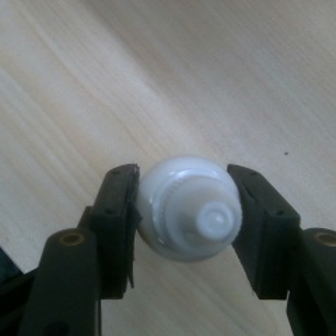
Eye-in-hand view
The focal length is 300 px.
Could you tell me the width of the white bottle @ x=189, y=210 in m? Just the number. 0.028
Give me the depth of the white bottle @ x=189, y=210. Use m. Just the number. 0.073
